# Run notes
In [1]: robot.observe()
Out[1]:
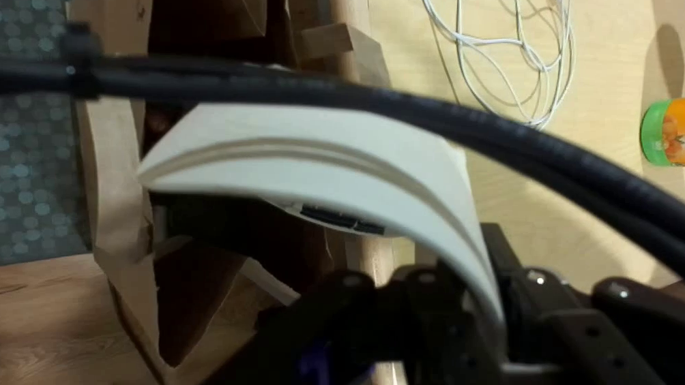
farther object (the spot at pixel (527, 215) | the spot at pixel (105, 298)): spot at pixel (105, 298)
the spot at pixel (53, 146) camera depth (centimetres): 61.7
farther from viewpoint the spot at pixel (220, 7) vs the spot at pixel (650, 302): spot at pixel (220, 7)
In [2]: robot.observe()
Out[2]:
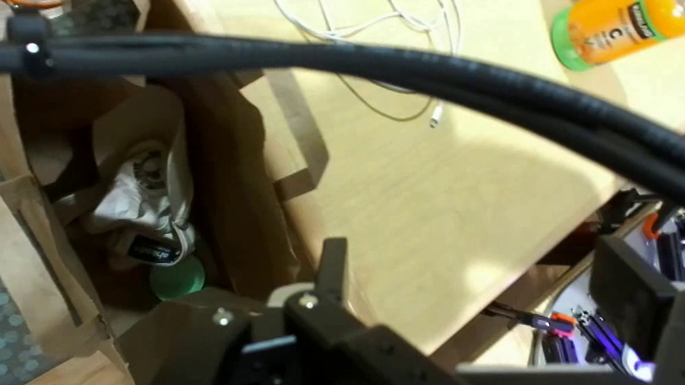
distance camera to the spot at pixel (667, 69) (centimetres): 76.8
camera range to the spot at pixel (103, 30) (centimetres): 71.9
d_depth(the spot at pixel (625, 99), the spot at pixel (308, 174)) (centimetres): 22.3
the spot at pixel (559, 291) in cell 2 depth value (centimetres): 68.6
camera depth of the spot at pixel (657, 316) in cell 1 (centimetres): 10.4
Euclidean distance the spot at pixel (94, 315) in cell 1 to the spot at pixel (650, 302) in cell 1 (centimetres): 117.3
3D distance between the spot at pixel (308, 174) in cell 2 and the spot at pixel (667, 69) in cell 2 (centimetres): 64.1
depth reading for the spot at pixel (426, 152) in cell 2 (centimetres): 55.6
